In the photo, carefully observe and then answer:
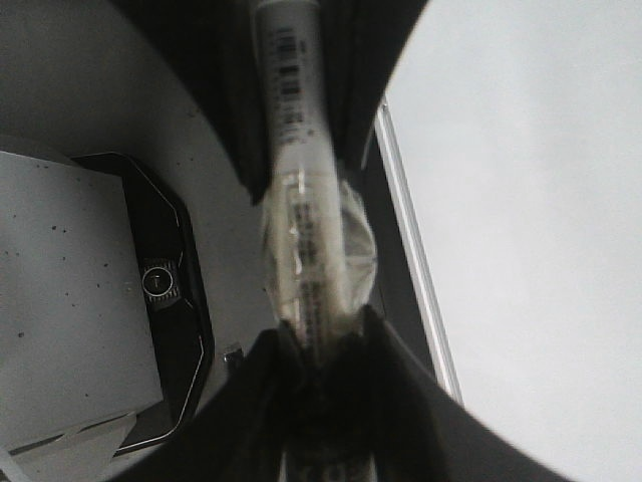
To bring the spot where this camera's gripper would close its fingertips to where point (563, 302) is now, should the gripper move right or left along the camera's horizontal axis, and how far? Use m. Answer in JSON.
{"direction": "right", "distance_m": 0.156}

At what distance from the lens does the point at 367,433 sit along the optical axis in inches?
3.34

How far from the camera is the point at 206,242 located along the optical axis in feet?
3.407

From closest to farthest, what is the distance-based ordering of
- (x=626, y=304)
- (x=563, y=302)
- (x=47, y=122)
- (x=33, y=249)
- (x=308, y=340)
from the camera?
1. (x=308, y=340)
2. (x=626, y=304)
3. (x=563, y=302)
4. (x=33, y=249)
5. (x=47, y=122)

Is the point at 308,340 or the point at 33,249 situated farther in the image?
the point at 33,249

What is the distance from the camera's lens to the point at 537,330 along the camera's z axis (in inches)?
13.29

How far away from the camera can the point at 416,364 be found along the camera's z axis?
90 millimetres

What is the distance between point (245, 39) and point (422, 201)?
32.8 centimetres

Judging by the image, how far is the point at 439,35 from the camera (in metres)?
0.373

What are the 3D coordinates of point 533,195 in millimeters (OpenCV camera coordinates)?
(144, -23, 333)

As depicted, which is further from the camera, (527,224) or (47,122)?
(47,122)

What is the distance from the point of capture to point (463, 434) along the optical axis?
7.0cm

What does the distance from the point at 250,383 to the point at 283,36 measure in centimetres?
6.8

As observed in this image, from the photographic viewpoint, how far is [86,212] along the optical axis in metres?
0.682

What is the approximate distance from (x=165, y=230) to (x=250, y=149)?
0.856 m

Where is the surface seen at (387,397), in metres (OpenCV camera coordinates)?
(0.012, 0.028, 0.082)

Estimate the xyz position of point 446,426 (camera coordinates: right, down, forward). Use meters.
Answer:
(0.019, 0.028, 0.072)

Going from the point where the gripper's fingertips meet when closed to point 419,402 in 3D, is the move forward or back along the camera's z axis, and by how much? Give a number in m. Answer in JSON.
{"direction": "back", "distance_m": 0.040}

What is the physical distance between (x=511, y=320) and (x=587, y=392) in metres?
0.062

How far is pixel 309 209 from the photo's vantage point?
0.105 metres

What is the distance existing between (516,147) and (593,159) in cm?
4.9

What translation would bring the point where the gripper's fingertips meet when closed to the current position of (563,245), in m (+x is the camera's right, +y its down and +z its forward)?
(0.155, -0.022, 0.204)

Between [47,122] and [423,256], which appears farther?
[47,122]

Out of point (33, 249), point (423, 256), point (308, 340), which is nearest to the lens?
point (308, 340)

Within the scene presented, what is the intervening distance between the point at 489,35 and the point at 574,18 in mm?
56

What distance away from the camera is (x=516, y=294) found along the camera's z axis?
1.137 ft

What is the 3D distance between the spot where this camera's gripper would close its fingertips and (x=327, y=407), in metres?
0.019
